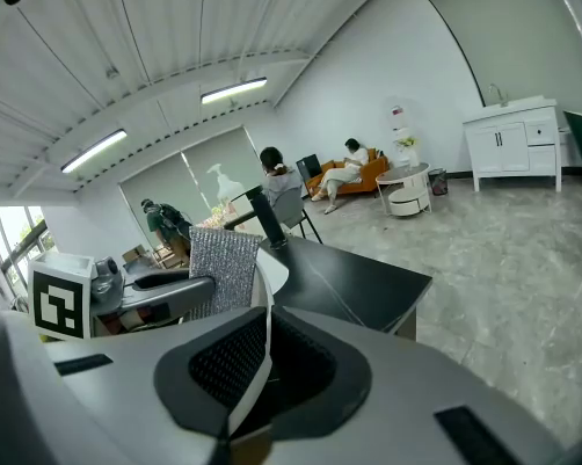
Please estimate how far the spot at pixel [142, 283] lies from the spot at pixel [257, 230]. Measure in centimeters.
About 44cm apart.
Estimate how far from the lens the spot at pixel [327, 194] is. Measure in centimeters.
It's 340cm away.
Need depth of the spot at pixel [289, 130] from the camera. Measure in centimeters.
It's 429cm away.
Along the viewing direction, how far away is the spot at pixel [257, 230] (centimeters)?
About 60cm.
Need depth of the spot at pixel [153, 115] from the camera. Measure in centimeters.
Roughly 211cm from the viewpoint.
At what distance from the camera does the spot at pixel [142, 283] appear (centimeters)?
17cm.
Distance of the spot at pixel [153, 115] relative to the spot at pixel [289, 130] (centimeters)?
About 328cm apart.
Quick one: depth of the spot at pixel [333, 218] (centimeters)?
270cm from the camera.
